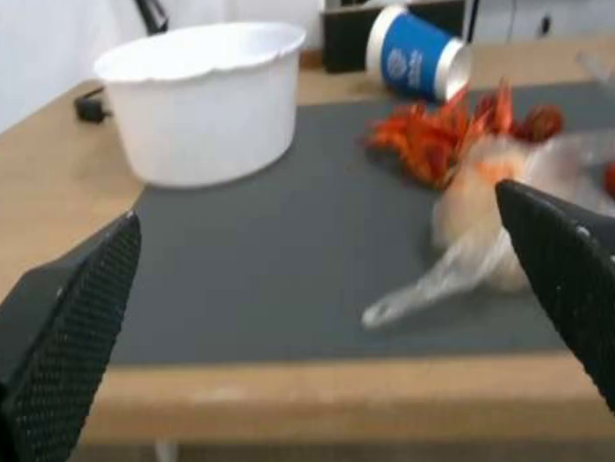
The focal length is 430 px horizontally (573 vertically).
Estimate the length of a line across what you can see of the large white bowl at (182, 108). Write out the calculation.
Actual size ≈ 18.0 cm
Edges: (115, 118), (295, 93)
Size in the image = sqrt((295 - 115)^2 + (118 - 93)^2) = 182 px
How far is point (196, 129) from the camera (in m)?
0.39
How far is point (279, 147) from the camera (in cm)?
45.0
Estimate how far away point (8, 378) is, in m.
0.07
